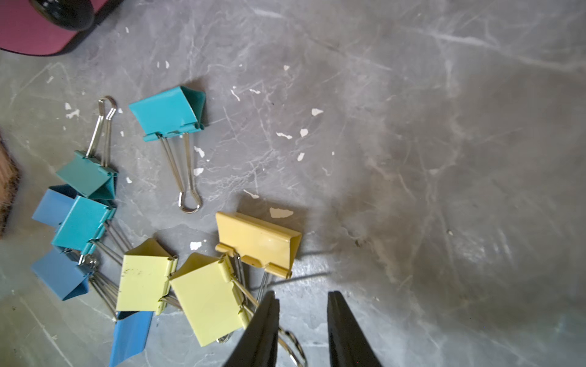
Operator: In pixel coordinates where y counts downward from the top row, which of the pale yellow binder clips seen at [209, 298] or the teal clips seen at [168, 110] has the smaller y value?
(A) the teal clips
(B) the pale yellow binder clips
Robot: A
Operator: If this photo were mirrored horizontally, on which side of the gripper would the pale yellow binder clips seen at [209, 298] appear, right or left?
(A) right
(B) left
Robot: A
